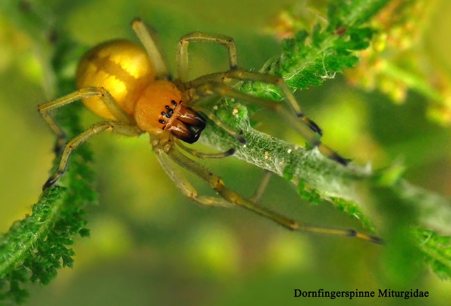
So how long's the spider seen at <176, 113> in centimetres? Just the number.
2.6
